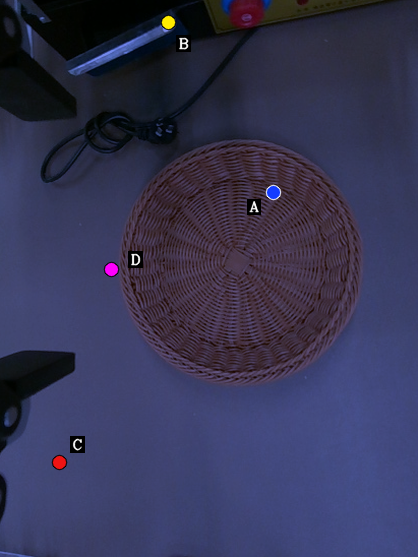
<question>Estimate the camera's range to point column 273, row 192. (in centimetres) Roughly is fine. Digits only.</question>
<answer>50</answer>
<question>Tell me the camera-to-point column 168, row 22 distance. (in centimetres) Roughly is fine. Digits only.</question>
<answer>45</answer>
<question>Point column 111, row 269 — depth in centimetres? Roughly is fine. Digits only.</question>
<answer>57</answer>
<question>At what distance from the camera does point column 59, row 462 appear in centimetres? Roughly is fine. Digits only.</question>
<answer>58</answer>
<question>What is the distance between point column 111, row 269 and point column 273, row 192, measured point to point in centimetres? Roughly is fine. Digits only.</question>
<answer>25</answer>
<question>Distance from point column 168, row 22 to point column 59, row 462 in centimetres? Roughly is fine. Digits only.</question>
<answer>62</answer>
